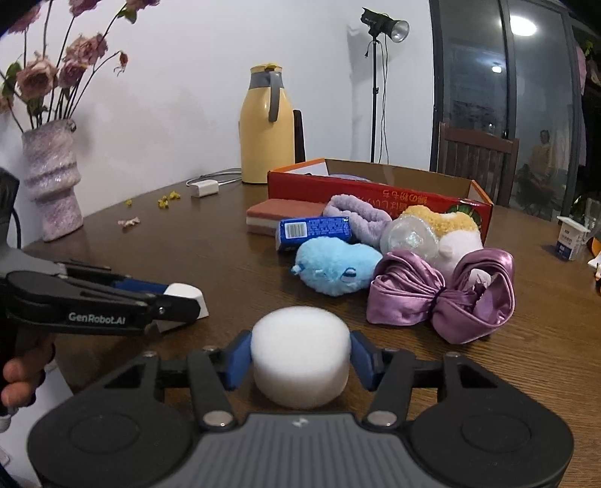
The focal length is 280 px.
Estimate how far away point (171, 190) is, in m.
0.68
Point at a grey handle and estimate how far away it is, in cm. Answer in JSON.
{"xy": [274, 83], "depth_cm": 52.7}
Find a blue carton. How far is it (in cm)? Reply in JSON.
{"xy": [293, 232], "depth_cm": 27.8}
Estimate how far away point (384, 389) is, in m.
0.07
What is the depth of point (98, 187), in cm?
55.9
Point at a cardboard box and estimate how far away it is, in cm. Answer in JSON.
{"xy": [395, 189], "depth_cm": 33.5}
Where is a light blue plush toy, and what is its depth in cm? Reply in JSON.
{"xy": [332, 266], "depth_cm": 22.7}
